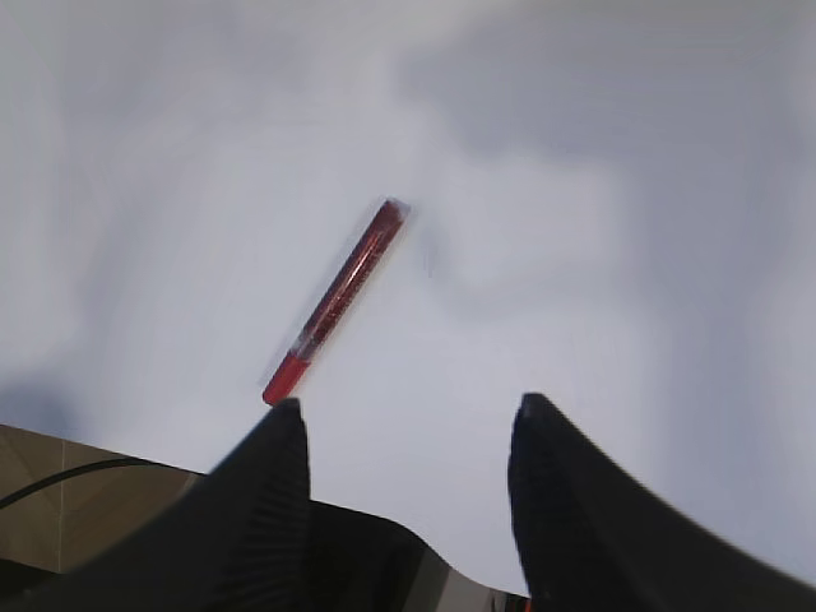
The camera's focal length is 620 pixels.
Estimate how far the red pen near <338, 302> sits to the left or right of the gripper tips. Left by 3.2 centimeters.
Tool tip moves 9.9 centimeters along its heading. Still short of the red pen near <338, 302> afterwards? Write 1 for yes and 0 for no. 1
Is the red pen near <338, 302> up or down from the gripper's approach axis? Down.
